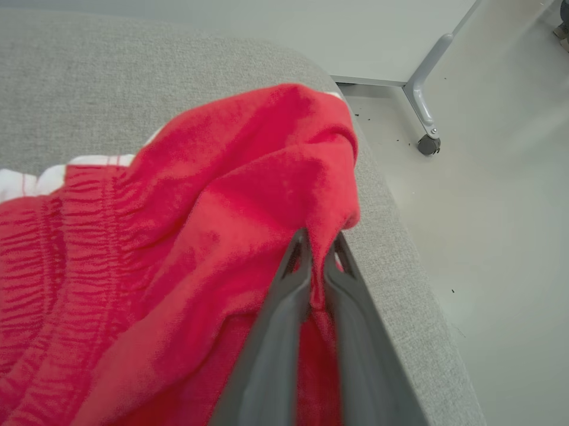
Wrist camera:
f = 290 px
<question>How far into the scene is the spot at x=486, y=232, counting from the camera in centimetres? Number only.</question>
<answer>71.6</answer>
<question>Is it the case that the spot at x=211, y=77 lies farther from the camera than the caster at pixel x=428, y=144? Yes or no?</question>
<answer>No</answer>
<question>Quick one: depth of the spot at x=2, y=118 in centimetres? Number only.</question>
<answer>14.8</answer>
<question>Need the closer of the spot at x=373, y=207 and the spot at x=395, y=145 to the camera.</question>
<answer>spot at x=373, y=207</answer>
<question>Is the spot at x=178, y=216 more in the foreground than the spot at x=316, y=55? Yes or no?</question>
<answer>Yes</answer>
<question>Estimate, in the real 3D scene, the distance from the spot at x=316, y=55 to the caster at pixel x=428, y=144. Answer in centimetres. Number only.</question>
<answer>38.7</answer>
